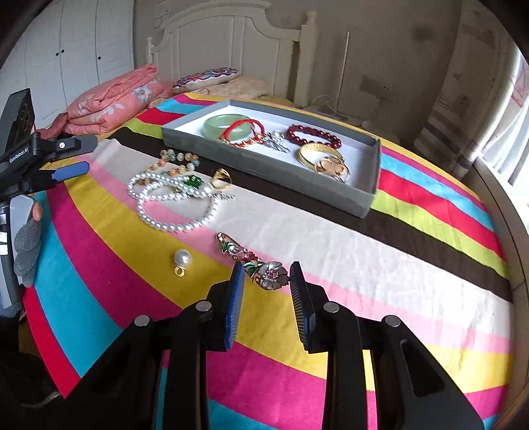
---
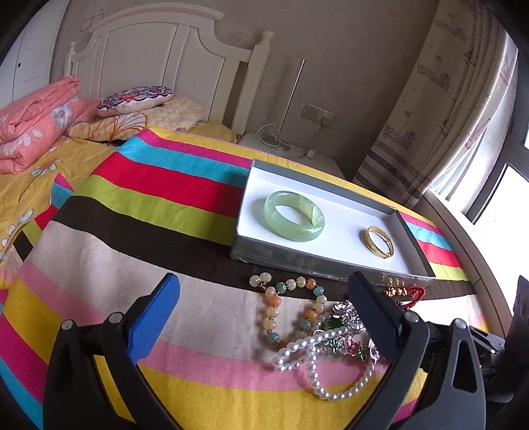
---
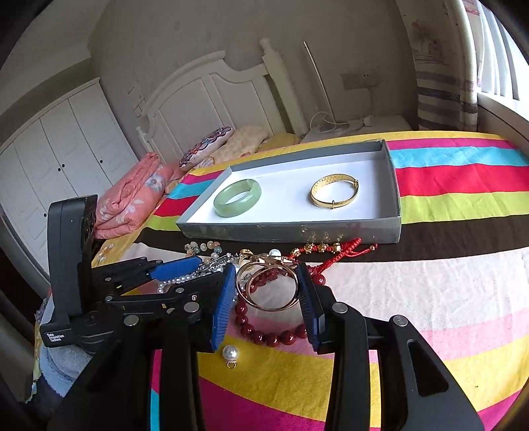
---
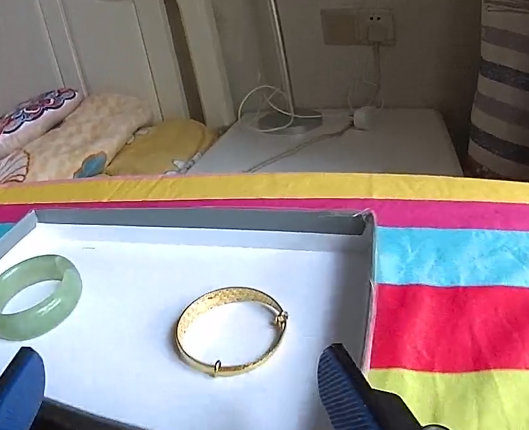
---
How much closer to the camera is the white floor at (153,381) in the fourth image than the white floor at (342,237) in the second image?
6.3 centimetres
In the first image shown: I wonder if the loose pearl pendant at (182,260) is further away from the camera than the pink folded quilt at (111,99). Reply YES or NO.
NO
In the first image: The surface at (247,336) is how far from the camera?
11.4 centimetres
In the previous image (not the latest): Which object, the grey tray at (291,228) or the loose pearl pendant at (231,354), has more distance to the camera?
the grey tray
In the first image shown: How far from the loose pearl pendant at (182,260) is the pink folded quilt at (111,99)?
112.8 centimetres
